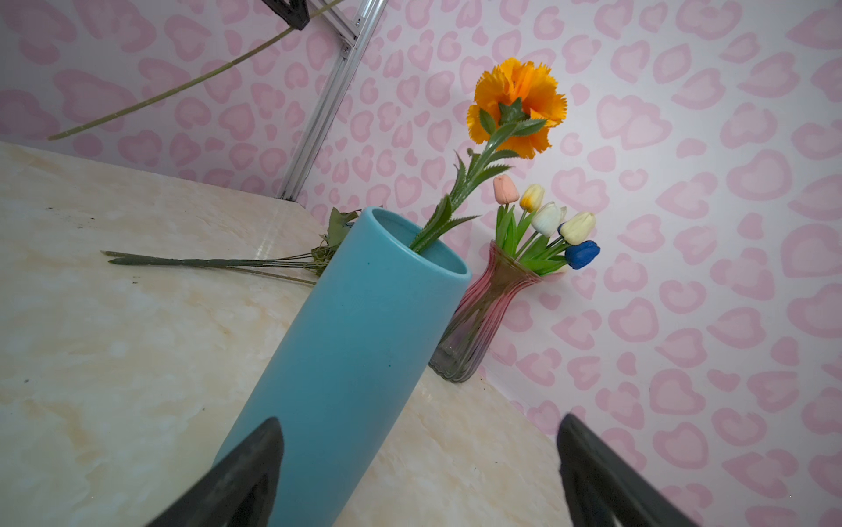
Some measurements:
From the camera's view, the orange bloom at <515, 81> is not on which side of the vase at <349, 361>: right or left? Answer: Left.
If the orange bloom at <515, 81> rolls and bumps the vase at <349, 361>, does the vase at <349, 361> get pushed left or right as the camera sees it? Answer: Left.
